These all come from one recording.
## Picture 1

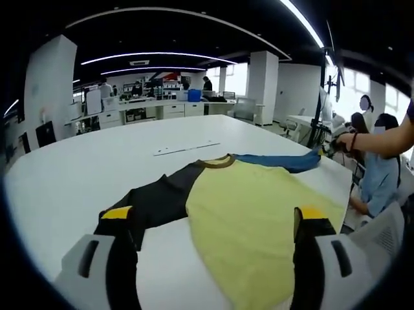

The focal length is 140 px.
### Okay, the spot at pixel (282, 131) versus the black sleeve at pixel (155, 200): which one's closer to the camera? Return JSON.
{"estimate": "black sleeve at pixel (155, 200)"}

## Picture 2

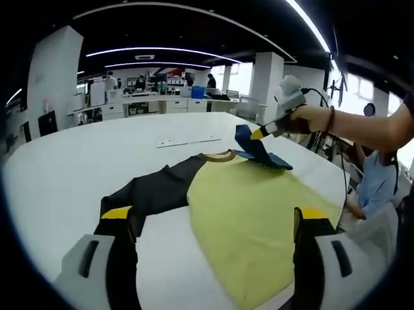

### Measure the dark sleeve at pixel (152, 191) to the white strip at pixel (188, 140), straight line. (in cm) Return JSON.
{"estimate_cm": 32.7}

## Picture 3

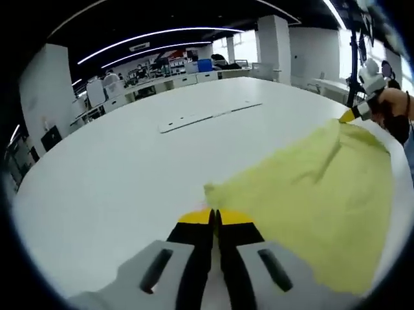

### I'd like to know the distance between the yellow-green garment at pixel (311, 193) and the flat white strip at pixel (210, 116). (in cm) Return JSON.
{"estimate_cm": 26.5}

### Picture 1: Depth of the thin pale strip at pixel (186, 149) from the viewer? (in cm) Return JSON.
{"estimate_cm": 54.1}

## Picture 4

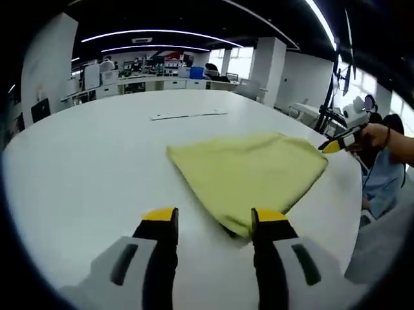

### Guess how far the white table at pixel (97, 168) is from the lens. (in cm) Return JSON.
{"estimate_cm": 18.1}

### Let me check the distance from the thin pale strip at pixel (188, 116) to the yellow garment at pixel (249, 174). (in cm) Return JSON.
{"estimate_cm": 30.6}

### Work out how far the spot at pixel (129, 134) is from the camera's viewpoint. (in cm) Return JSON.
{"estimate_cm": 29.4}

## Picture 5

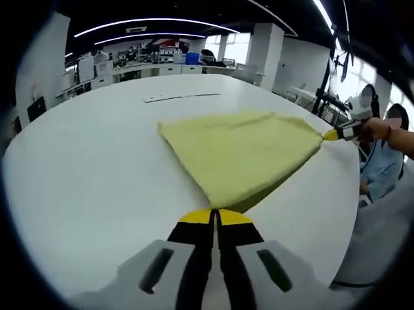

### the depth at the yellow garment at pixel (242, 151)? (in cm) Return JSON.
{"estimate_cm": 21.7}

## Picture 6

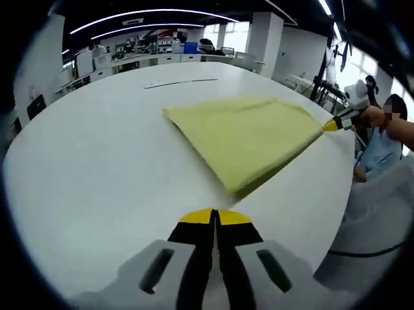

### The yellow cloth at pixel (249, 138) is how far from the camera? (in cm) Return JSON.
{"estimate_cm": 22.4}

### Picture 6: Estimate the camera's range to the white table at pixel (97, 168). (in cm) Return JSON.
{"estimate_cm": 14.2}

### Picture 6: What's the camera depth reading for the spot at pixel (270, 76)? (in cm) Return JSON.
{"estimate_cm": 404.3}

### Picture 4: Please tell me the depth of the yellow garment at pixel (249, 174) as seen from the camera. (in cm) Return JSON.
{"estimate_cm": 22.8}

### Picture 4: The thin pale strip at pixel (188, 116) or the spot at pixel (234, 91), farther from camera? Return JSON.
{"estimate": "spot at pixel (234, 91)"}

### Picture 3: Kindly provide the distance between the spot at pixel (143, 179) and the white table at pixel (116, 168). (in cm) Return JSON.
{"estimate_cm": 7.6}

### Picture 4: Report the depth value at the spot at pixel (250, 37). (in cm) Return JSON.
{"estimate_cm": 370.7}

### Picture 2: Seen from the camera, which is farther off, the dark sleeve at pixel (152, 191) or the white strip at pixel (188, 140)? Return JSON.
{"estimate": "white strip"}

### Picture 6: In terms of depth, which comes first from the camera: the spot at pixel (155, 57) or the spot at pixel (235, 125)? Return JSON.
{"estimate": "spot at pixel (235, 125)"}

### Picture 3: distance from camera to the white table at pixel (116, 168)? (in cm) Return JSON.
{"estimate_cm": 19.4}

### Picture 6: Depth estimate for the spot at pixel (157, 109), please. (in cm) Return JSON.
{"estimate_cm": 27.0}

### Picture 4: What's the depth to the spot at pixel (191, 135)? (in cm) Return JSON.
{"estimate_cm": 32.9}

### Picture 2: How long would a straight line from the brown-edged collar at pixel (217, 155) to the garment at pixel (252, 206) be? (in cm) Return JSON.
{"estimate_cm": 23.0}

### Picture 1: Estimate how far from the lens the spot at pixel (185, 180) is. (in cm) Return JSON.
{"estimate_cm": 35.2}

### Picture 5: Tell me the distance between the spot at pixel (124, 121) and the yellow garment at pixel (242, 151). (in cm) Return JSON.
{"estimate_cm": 26.9}

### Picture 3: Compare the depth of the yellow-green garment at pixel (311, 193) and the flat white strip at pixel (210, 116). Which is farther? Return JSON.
{"estimate": "flat white strip"}

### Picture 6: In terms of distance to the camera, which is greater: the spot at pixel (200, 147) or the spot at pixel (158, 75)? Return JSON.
{"estimate": "spot at pixel (158, 75)"}

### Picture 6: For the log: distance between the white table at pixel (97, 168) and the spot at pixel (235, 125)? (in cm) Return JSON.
{"estimate_cm": 24.2}

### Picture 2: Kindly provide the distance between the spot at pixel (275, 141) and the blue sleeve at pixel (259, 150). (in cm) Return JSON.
{"estimate_cm": 37.9}

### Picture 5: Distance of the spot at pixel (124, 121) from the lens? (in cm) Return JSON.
{"estimate_cm": 26.5}

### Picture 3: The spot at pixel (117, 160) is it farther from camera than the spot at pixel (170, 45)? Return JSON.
{"estimate": false}

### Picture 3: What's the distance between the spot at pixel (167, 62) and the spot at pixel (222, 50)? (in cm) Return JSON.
{"estimate_cm": 274.7}

